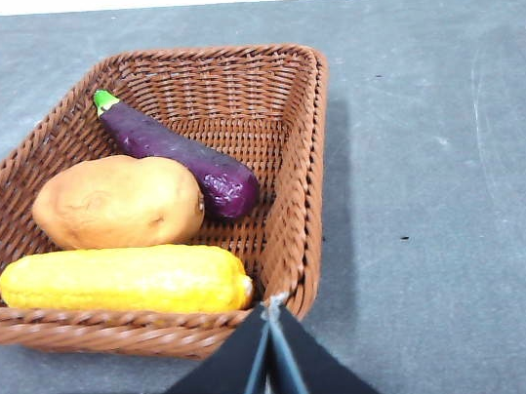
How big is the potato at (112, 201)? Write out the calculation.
Actual size ≈ 9.1 cm
Opposite edges: (33, 205), (202, 197)
Apparent size = √((202 − 33)² + (205 − 197)²) = 169 px
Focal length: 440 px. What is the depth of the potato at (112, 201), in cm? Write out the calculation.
Depth = focal length × actual size / apparent size = 440 × 9.1 / 169 = 23.7 cm
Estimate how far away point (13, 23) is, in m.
0.670
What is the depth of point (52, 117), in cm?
30.6
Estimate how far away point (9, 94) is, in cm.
48.3
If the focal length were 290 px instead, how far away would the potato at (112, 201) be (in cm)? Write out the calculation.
Depth = focal length × actual size / apparent size = 290 × 9.1 / 169 = 15.6 cm
